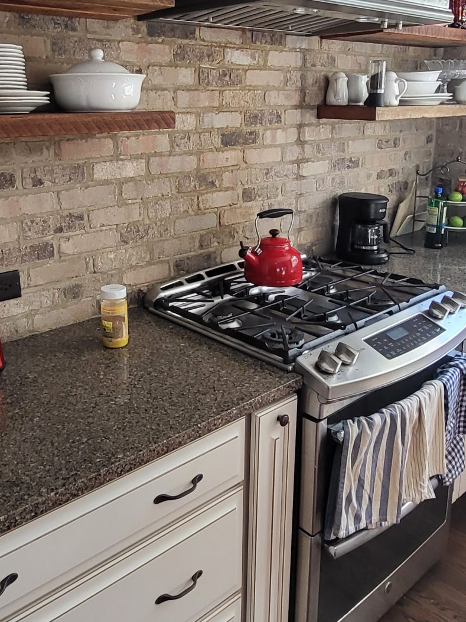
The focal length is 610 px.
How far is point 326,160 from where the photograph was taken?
2465mm

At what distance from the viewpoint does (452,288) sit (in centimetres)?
215

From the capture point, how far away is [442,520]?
2184 millimetres

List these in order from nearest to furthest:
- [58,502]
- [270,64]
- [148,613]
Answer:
[58,502]
[148,613]
[270,64]

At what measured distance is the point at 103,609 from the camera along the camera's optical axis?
122cm

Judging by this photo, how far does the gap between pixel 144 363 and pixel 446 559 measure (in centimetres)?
143

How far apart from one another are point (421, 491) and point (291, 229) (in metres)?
1.06

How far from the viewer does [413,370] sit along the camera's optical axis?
1.63 meters

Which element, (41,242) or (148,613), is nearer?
(148,613)

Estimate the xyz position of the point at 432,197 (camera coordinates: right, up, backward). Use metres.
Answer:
(0.86, 0.52, -2.76)

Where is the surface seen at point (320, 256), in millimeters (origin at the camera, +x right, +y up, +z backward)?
(338, 240, -2508)

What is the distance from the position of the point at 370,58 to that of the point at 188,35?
3.41ft

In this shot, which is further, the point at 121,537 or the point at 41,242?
the point at 41,242

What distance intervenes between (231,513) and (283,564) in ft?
0.87

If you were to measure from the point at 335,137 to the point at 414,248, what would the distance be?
1.99 feet

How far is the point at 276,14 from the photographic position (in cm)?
171

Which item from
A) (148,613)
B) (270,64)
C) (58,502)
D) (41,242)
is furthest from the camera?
(270,64)

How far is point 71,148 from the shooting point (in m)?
1.61

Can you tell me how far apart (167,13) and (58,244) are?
0.72 meters

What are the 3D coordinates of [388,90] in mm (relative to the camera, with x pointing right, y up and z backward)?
(570, 842, -2277)

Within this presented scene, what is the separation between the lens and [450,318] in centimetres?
188

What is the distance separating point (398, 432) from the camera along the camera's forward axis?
5.29ft
